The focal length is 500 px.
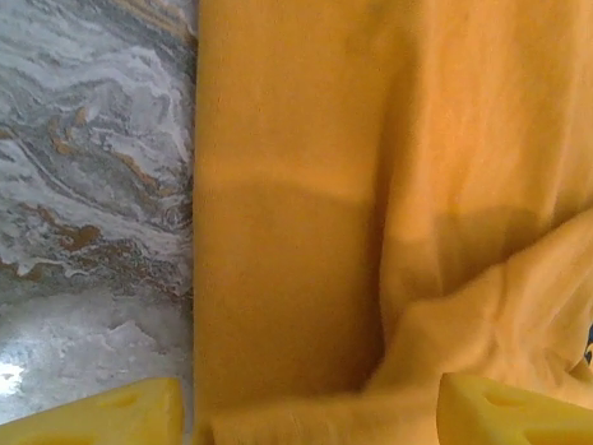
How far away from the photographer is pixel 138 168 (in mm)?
106

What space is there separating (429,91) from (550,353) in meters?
0.152

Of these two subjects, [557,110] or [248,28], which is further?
[557,110]

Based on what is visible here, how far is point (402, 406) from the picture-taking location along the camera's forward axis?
0.140 meters

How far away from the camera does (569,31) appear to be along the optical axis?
0.530 feet

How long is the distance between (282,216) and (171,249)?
29 millimetres

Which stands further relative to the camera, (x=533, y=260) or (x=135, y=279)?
(x=533, y=260)

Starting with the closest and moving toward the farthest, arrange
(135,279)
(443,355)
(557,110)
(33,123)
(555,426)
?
(555,426), (33,123), (135,279), (443,355), (557,110)

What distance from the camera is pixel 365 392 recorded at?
0.498 ft

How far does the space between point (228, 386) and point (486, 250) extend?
10.5cm

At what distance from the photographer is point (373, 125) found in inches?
5.23

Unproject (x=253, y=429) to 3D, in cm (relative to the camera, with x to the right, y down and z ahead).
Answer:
(-1.1, 5.1, 12.5)

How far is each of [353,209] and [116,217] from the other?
64 mm

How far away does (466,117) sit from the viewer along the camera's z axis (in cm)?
15.7

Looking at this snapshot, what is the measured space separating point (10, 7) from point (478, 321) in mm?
150

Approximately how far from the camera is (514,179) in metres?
0.179

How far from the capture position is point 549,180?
0.183 metres

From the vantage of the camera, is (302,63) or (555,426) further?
(302,63)

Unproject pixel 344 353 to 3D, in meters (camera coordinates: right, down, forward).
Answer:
(0.015, 0.041, 0.156)

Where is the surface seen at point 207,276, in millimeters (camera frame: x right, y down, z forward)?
(-22, 13, 123)

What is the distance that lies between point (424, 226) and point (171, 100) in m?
0.084

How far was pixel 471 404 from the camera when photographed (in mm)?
76

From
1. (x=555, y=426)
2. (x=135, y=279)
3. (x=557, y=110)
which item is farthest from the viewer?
(x=557, y=110)
